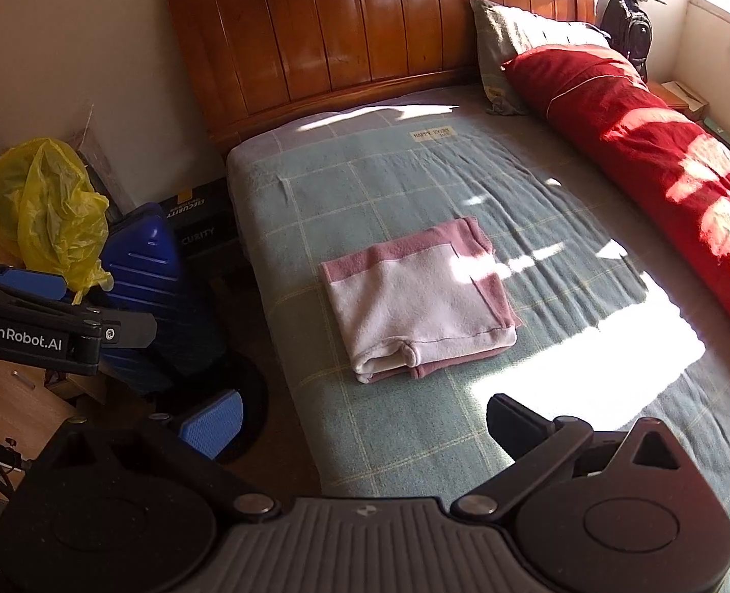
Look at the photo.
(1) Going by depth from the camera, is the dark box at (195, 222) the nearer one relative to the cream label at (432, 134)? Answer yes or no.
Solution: no
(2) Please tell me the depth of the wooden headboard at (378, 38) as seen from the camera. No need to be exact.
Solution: 0.92 metres, roughly.
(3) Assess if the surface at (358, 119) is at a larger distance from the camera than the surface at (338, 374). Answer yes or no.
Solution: yes
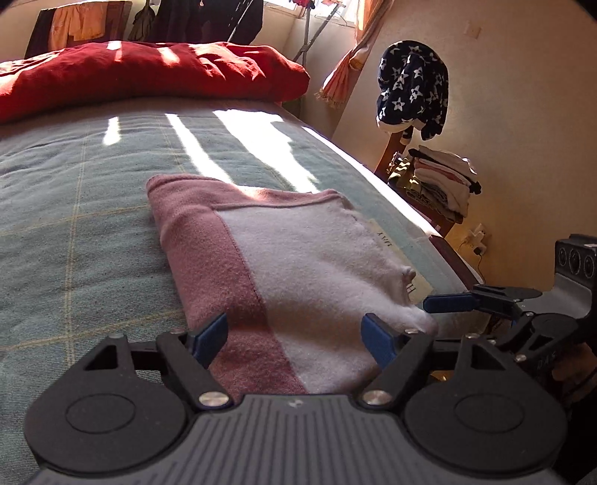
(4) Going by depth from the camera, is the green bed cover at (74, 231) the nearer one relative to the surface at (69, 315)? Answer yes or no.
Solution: no
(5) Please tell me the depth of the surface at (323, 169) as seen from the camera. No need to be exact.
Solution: 0.54 metres, roughly.
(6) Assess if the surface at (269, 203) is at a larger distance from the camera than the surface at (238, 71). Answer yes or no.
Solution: no
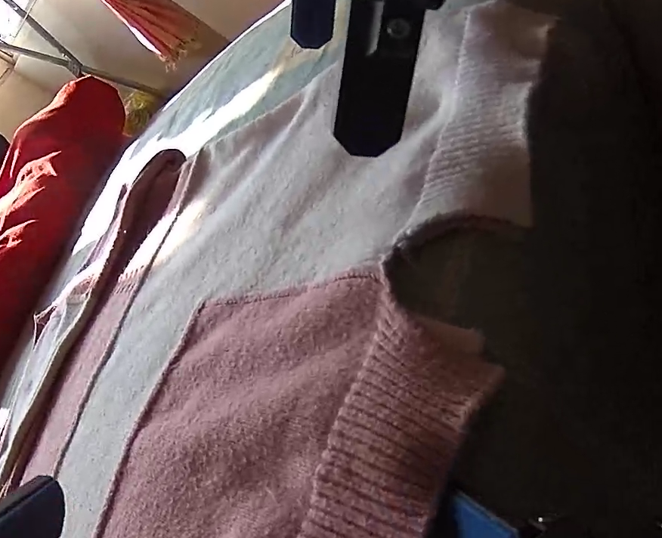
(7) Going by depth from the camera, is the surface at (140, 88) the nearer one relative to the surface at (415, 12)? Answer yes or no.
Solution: no
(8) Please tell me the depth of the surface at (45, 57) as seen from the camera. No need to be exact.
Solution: 2.24 metres, roughly.
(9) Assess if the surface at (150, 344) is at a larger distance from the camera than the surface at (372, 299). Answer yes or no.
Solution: yes
